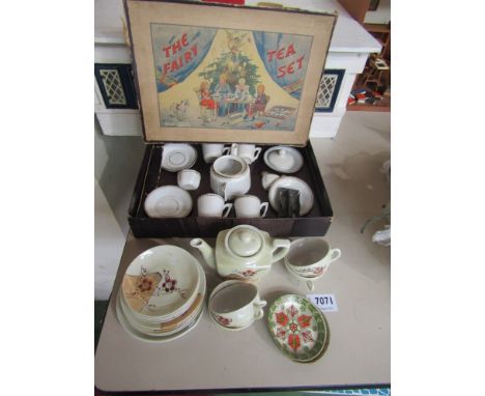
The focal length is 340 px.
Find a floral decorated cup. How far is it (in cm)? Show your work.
Pixel: (235, 305)
Endpoints: (208, 303), (263, 306)
Span in pixels = sqrt((263 - 208)^2 + (306 - 303)^2) = 55 px
Physical span: about 7.8 cm
Distance = focal length * physical span / span in pixels = 340 * 7.8 / 55 = 48.2 cm
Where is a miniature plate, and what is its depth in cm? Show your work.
Pixel: (170, 322)
Endpoints: (133, 327), (203, 301)
Span in pixels = sqrt((203 - 133)^2 + (327 - 301)^2) = 75 px
Physical span: about 9.9 cm
Distance = focal length * physical span / span in pixels = 340 * 9.9 / 75 = 44.9 cm
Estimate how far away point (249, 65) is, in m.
0.559
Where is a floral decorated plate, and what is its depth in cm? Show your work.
Pixel: (151, 337)
Endpoints: (118, 320), (192, 329)
Span in pixels = sqrt((192 - 118)^2 + (329 - 320)^2) = 75 px
Physical span: about 10.2 cm
Distance = focal length * physical span / span in pixels = 340 * 10.2 / 75 = 46.2 cm
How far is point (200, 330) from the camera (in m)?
0.473
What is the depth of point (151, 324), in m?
0.449
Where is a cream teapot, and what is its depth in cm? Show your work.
Pixel: (243, 253)
Endpoints: (192, 246), (287, 252)
Span in pixels = sqrt((287 - 192)^2 + (252 - 246)^2) = 95 px
Physical span: about 13.3 cm
Distance = focal length * physical span / span in pixels = 340 * 13.3 / 95 = 47.6 cm
